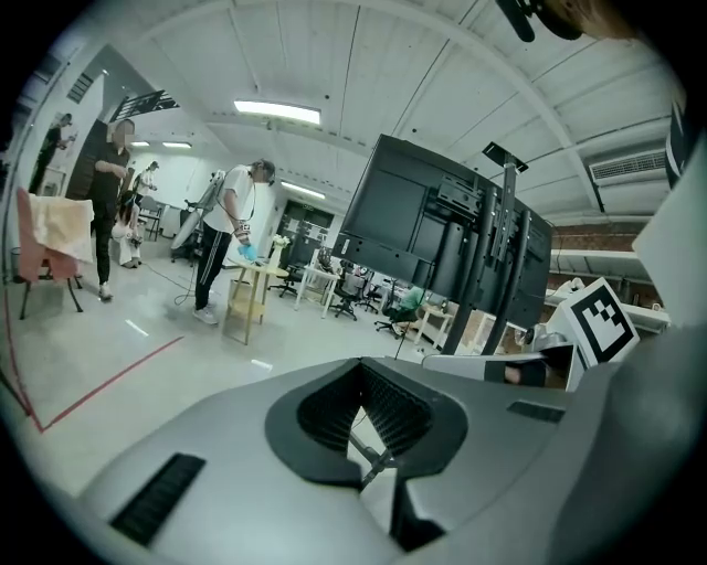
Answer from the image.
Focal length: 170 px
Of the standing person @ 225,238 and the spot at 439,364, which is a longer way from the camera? the standing person @ 225,238
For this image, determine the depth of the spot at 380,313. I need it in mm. I'd estimate 4578 millimeters.
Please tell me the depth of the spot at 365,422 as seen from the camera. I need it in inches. Somewhere near 37.4 inches.
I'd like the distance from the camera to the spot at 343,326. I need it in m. That's 2.757 meters.
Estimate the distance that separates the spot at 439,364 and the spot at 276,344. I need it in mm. 1735 millimeters or so.
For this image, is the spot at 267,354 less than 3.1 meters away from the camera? yep
